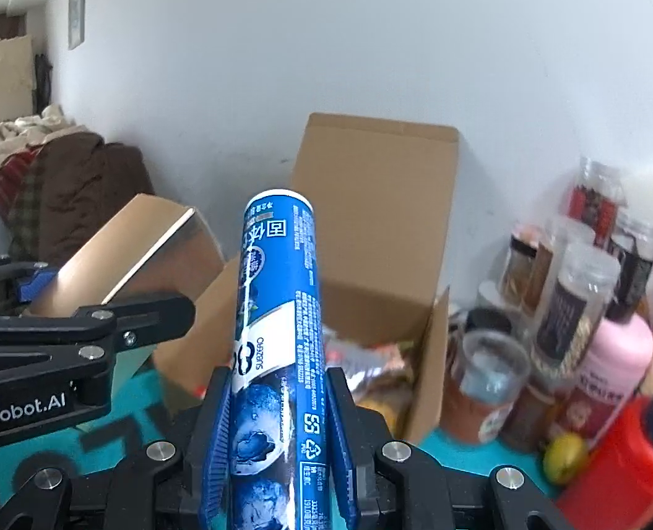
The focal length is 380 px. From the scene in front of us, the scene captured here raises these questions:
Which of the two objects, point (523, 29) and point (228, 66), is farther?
point (228, 66)

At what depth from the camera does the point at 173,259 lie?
14.2 centimetres

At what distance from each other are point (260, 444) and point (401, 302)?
391 millimetres

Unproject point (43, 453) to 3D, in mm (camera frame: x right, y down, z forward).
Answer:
(-288, 197, 278)

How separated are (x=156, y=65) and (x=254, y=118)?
49.2 centimetres

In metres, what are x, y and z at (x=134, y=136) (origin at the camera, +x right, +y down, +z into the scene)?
(-0.659, -0.461, 1.160)

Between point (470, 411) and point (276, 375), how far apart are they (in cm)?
31.2

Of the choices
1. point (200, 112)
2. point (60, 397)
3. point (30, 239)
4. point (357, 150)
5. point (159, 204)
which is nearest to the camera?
point (60, 397)

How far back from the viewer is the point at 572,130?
38.3 cm

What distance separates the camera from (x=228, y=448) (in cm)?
9.2

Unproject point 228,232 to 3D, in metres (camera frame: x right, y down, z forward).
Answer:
(-0.245, -0.084, 0.936)

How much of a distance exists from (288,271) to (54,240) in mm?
774

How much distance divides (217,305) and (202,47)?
711mm

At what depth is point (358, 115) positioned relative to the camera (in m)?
0.589

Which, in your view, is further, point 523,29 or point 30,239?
point 30,239

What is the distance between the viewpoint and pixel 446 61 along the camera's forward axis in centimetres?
46.3

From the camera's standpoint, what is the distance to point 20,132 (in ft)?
5.081

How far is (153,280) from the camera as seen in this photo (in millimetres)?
135

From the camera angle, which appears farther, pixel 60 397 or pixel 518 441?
pixel 518 441

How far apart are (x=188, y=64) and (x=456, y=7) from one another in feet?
2.304

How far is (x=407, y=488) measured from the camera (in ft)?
0.217

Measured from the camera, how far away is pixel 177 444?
75 mm

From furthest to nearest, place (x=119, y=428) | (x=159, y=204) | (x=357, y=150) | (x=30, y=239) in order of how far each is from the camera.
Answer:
(x=30, y=239) > (x=357, y=150) > (x=119, y=428) > (x=159, y=204)
